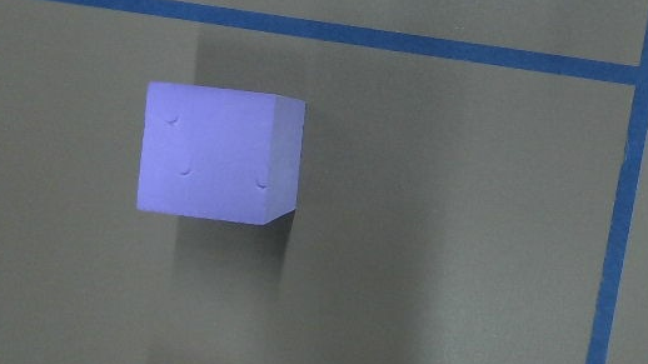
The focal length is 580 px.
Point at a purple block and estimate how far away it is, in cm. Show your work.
Pixel: (222, 149)
Edges: (214, 218), (228, 89)
Span in the image = √((228 - 214)² + (218 - 89)²) = 130 px
Physical span ≈ 6.0 cm
Distance from the camera = focal length × physical span / span in the image = 580 × 6.0 / 130 = 26.8 cm
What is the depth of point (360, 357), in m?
0.327
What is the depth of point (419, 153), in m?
0.320
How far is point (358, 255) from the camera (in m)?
0.325
